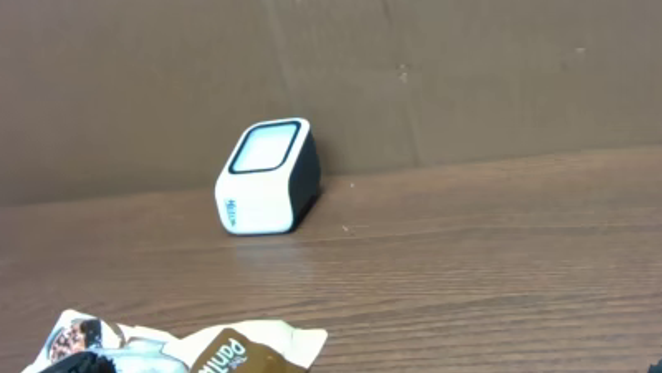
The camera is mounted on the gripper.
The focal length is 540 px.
Is the surface at <563, 229> at a shallower depth than the surface at <267, 111>?
Answer:
Yep.
quick check: the surface at <169, 358> or the surface at <14, 304> closer to cam? Answer in a sentence.
Answer:
Out of the surface at <169, 358> and the surface at <14, 304>, closest to the camera is the surface at <169, 358>.
Find the depth of the surface at <227, 140>. (Unit: millimetres) Answer in a sentence.
Answer:
Looking through the camera, the surface at <227, 140> is about 748 mm away.
Is the surface at <43, 239> nearer the camera than the surface at <118, 353>, or is it the reverse? Answer in a sentence.
Answer:
Comparing the surface at <43, 239> and the surface at <118, 353>, the smaller distance from the camera belongs to the surface at <118, 353>.
I need the actual distance from the surface at <43, 239> to the surface at <14, 304>, not the on-screen one. (Unit: millimetres) Answer in a sentence.
Answer:
The actual distance between the surface at <43, 239> and the surface at <14, 304> is close to 170 mm.
Between the surface at <227, 140> and the surface at <267, 111>, what's the distance in millimetres? Answer in a sentence.
Answer:
The segment joining the surface at <227, 140> and the surface at <267, 111> has a length of 81 mm.
